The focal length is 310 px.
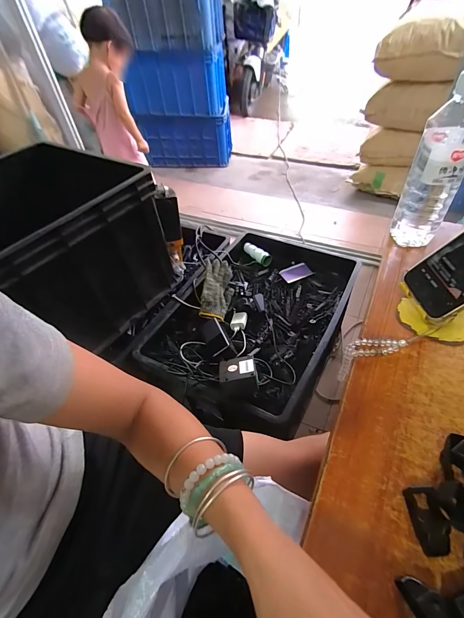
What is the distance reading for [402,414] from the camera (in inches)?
11.81

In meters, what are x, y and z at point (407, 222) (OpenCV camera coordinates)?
(0.288, -0.137, 0.500)

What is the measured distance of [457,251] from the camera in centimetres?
34.4

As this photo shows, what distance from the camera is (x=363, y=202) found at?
6.175ft

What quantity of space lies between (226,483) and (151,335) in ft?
2.017

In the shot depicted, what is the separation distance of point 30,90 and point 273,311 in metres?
2.057

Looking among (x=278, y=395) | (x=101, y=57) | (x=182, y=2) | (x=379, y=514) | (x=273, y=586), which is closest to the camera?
(x=273, y=586)

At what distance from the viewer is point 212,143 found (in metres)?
2.192

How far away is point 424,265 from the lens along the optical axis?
36.8 cm

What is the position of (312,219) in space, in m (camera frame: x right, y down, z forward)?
(0.442, -0.469, 1.702)

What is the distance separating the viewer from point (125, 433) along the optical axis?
0.928 feet

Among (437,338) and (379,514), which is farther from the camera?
(437,338)

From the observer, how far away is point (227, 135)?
220.8 centimetres

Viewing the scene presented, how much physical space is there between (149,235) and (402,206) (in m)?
0.554

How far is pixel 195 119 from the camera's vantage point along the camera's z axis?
2.133 metres

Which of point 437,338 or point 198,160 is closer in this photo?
point 437,338

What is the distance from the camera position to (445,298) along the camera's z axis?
33.3cm

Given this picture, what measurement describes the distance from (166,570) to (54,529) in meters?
0.117

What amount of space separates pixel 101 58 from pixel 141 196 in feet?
3.481

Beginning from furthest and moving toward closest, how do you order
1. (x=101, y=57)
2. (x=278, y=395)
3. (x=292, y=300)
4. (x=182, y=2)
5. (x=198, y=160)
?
(x=198, y=160) → (x=182, y=2) → (x=101, y=57) → (x=292, y=300) → (x=278, y=395)

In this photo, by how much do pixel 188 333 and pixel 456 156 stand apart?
2.185 ft

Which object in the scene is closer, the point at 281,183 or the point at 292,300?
the point at 292,300

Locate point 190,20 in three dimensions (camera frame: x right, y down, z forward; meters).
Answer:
(-0.205, -1.492, 1.811)
